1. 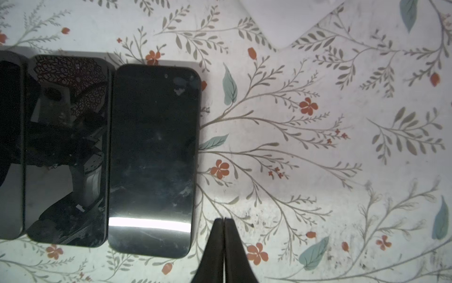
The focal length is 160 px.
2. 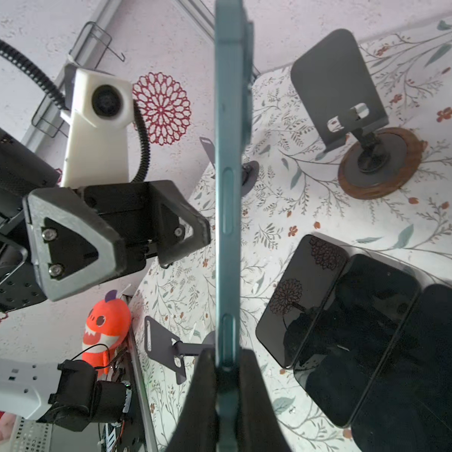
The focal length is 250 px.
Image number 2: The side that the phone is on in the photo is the right.
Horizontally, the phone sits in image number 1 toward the left.
